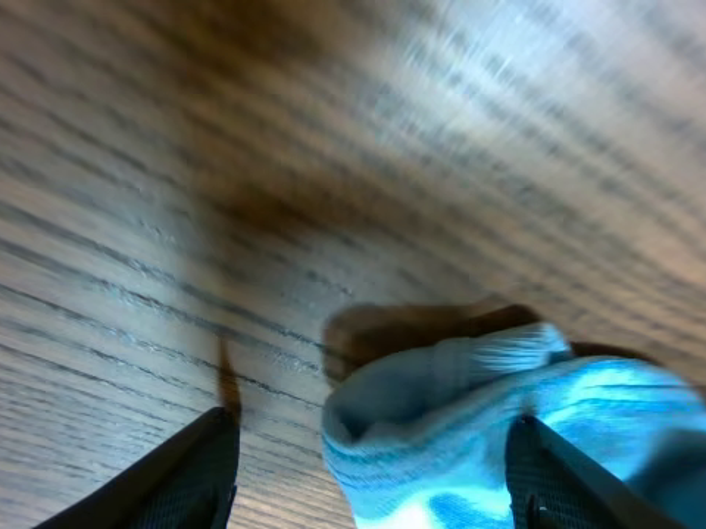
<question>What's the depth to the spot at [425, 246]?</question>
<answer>0.080 m.</answer>
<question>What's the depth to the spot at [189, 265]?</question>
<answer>0.081 m.</answer>
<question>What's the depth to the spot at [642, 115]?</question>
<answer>0.070 m.</answer>
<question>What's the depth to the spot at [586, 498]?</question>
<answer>0.062 m.</answer>
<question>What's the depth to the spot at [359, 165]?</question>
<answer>0.073 m.</answer>
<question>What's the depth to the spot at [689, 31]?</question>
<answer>0.064 m.</answer>
